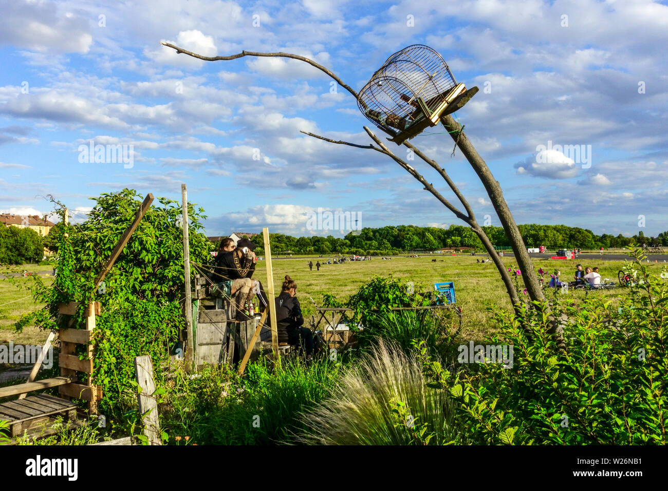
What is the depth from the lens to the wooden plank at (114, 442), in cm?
350.4
